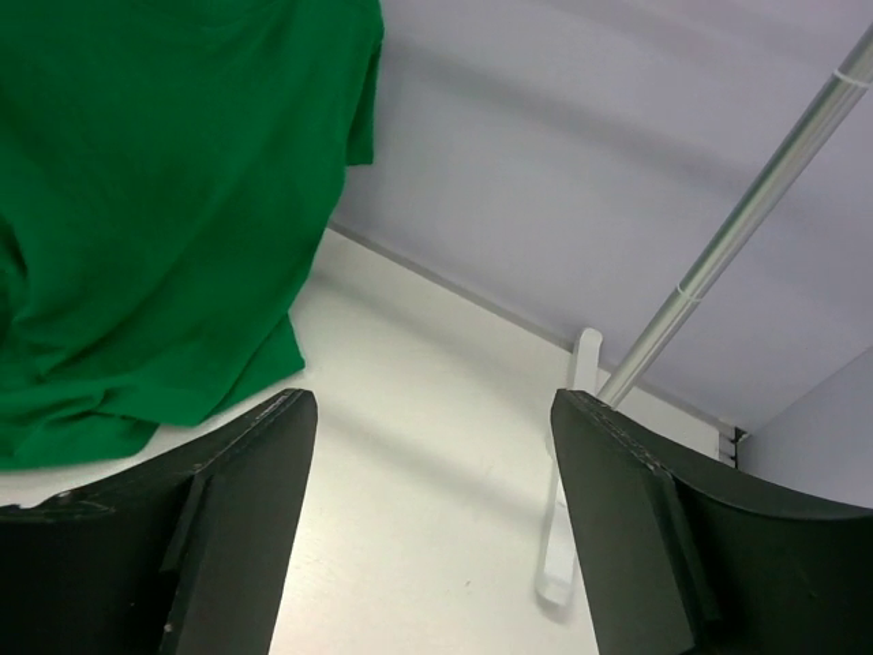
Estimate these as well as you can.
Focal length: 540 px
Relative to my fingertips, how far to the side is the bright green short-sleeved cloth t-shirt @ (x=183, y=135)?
0.219 m to the left

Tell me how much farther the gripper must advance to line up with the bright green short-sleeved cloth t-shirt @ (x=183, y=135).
about 0.346 m

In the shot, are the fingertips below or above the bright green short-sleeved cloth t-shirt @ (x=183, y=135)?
below

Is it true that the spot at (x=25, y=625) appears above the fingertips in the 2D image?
no

